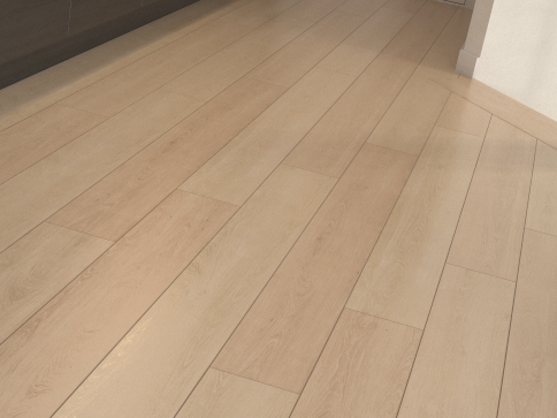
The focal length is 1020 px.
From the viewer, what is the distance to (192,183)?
2.72 metres

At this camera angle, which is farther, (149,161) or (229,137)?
(229,137)

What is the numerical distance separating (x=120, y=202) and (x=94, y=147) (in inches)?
14.0

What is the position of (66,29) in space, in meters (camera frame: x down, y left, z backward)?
(-0.59, 0.69, -3.35)

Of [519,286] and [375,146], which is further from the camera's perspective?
[375,146]

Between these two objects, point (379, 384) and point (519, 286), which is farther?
point (519, 286)

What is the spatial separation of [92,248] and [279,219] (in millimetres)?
526

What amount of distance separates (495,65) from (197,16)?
1.30 m

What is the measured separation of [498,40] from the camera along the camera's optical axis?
426 centimetres

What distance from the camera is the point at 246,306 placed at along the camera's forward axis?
216 cm

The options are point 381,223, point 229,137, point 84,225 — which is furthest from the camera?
point 229,137

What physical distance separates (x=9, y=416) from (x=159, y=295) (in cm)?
51

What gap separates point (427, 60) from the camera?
4.44 metres

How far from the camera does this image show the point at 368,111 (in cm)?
360

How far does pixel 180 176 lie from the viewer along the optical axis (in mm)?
2748

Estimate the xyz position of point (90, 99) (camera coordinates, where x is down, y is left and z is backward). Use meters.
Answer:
(-0.34, 0.59, -3.19)

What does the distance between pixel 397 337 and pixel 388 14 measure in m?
3.32

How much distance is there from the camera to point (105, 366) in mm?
1869

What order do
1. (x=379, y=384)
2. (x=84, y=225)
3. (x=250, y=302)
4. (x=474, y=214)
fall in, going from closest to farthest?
(x=379, y=384) → (x=250, y=302) → (x=84, y=225) → (x=474, y=214)

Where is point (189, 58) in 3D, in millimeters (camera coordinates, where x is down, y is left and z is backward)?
(-564, 332, -3815)

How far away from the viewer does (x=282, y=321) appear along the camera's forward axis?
2128 millimetres

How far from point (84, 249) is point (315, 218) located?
650 millimetres

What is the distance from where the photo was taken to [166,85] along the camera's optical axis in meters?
3.46
